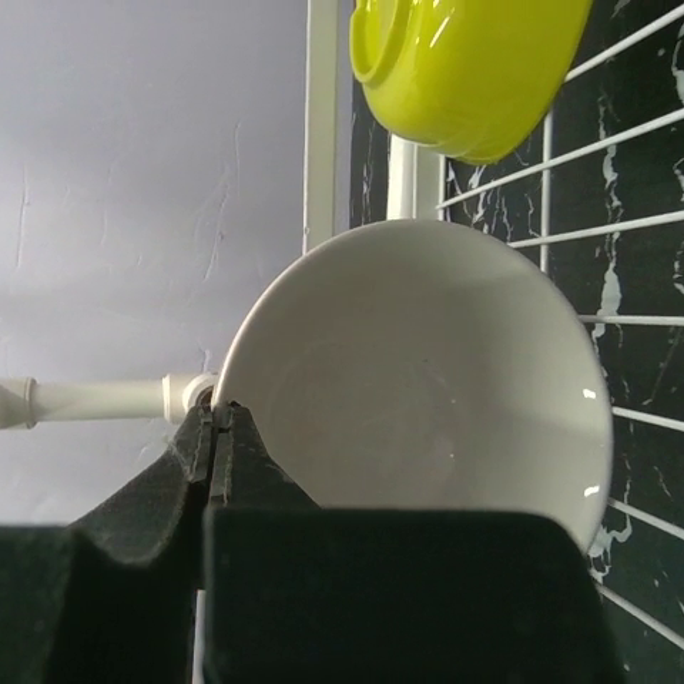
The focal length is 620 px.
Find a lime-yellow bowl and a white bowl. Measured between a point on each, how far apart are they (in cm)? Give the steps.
Lime-yellow bowl: pixel (458, 60), depth ≈ 20.1 cm
White bowl: pixel (412, 374), depth ≈ 18.4 cm
Offset across the image ≈ 10.4 cm
Depth offset = 20.1 - 18.4 = 1.7 cm
Straight-line distance = √(offset across the image² + depth offset²) = √(10.4² + 1.7²) = 10.5 cm
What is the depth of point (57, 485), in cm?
64.3
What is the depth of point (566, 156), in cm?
26.9
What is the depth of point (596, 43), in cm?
24.9
